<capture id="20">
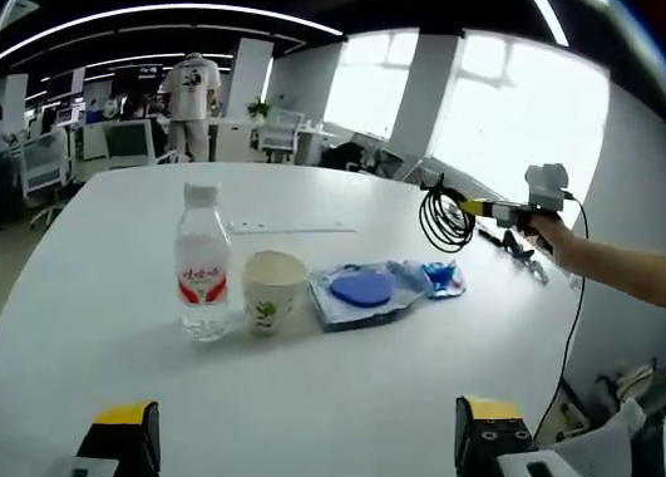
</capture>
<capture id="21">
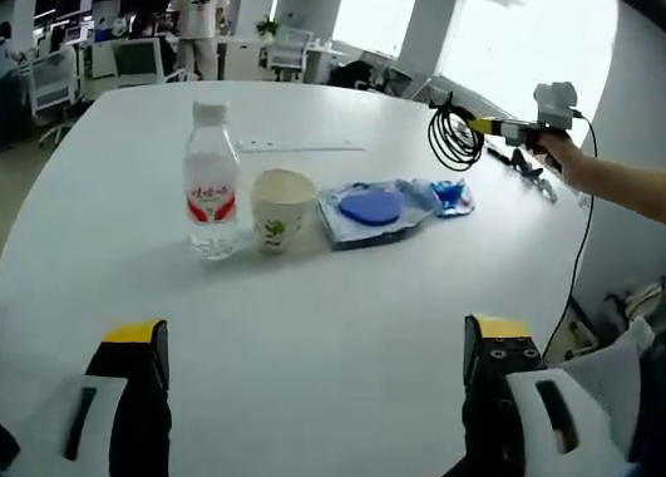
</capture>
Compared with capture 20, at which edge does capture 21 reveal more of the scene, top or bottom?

bottom

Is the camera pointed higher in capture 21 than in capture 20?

no

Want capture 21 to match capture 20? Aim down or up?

up

